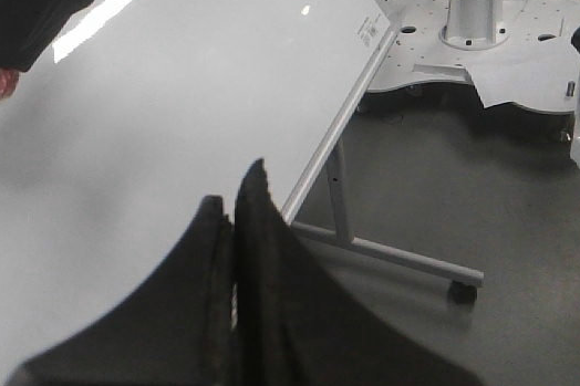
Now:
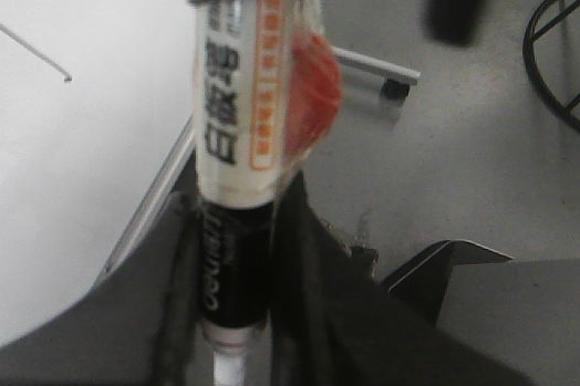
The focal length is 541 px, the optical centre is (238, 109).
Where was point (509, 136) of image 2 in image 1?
out of view
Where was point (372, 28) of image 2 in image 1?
[430, 230]
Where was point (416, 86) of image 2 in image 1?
[483, 289]
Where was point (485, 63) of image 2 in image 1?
[554, 264]
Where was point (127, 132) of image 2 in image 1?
hidden
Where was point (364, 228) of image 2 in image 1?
out of view
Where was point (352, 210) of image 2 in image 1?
out of view
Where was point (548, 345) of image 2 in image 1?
out of view
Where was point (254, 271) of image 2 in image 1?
moved
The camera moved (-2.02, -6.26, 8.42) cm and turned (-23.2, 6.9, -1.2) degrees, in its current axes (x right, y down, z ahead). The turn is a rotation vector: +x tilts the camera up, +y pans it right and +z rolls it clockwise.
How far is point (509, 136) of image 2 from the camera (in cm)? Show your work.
Same point in image 1: out of view, so can't triangulate
Depth by eye ≈ 119.2 cm
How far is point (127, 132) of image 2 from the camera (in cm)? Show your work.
Same point in image 1: hidden, so can't triangulate
Depth by eye ≈ 37.2 cm
